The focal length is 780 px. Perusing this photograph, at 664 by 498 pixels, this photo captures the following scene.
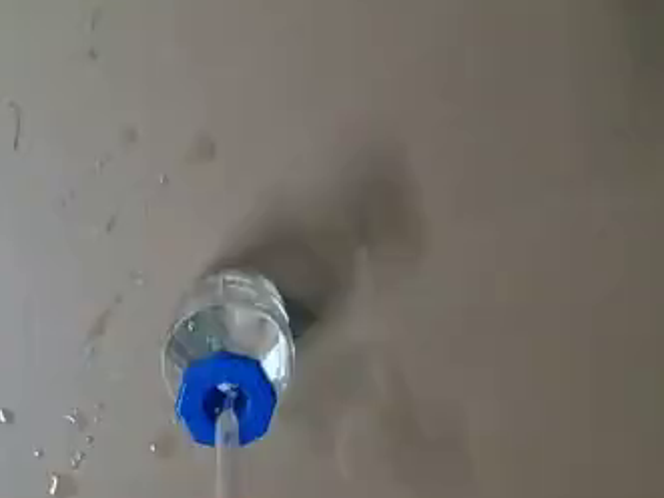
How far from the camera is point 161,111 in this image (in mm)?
349

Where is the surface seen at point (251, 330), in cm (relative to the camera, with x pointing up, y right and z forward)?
(-3.2, -3.2, 30.6)

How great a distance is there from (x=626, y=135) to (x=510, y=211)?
6.3 cm

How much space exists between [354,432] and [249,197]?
130mm

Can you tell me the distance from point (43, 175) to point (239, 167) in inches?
3.49

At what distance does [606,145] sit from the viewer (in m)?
0.379

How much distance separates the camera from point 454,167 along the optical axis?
371 mm

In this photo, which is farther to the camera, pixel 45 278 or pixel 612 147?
pixel 612 147

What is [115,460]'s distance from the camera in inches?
14.86

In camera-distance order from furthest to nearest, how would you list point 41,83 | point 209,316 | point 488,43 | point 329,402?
point 329,402
point 488,43
point 41,83
point 209,316

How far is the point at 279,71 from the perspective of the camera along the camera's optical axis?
0.353 m

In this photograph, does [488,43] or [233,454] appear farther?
[488,43]

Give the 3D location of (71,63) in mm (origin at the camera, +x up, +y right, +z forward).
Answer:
(80, -114, 340)

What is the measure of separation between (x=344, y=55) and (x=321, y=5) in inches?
0.90

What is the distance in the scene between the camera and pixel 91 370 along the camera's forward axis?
0.367 m

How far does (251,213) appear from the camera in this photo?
363mm

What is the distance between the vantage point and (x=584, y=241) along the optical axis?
0.387 meters

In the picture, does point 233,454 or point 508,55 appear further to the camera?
point 508,55

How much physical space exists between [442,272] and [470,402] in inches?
2.78

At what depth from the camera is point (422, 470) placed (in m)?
0.400

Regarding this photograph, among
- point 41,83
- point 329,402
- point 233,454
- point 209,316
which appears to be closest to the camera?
point 233,454

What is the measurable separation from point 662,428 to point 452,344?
0.415 ft

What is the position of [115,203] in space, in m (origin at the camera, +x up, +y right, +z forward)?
(0.020, -0.099, 0.354)
